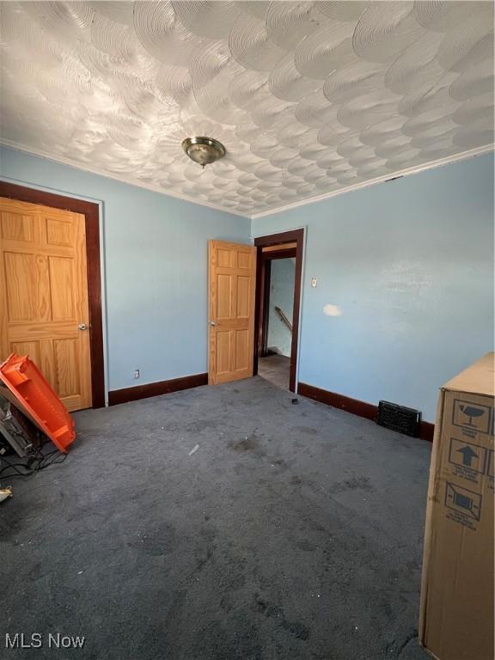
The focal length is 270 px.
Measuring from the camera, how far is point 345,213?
3070 millimetres

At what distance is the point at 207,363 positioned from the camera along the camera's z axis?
3.89 meters

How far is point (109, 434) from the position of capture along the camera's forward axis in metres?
2.49

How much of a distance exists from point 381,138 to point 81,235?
286cm

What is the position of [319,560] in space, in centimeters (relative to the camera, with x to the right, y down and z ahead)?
(36, 115, 134)

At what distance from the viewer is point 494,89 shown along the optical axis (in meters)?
1.52

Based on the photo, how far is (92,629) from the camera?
104 centimetres

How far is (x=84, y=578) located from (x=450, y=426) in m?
1.64

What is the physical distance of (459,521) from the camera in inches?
30.9

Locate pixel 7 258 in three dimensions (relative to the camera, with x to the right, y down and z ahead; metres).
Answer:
(-2.16, -0.64, 2.42)

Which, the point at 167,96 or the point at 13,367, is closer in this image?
the point at 167,96

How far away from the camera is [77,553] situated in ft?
4.42

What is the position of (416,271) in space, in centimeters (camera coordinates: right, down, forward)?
(162, -56, 258)

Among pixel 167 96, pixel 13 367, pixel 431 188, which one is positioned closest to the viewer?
pixel 167 96

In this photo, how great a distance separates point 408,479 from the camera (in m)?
1.97

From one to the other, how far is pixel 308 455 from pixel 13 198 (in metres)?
3.40

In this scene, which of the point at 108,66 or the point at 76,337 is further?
the point at 76,337

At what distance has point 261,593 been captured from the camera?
1.19m

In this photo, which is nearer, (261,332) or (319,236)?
(319,236)

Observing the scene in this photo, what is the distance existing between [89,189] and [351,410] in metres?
3.69

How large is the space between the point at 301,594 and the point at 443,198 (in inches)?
118

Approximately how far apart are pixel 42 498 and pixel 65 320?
5.51 feet

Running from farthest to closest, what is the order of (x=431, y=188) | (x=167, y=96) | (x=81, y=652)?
(x=431, y=188)
(x=167, y=96)
(x=81, y=652)
